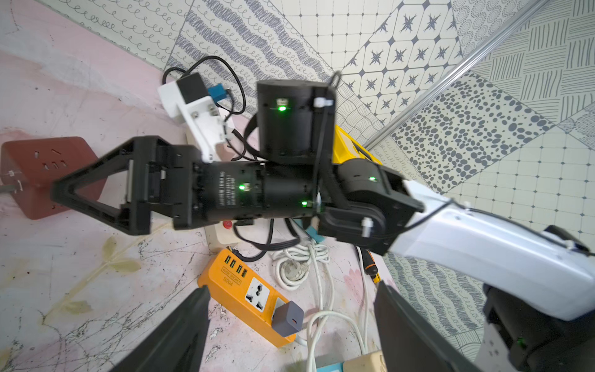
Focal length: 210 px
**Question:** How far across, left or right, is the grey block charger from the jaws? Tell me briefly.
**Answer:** 0.7 centimeters to the left to line up with the grey block charger.

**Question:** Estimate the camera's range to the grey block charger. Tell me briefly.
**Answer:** Maybe 27.7 centimeters.

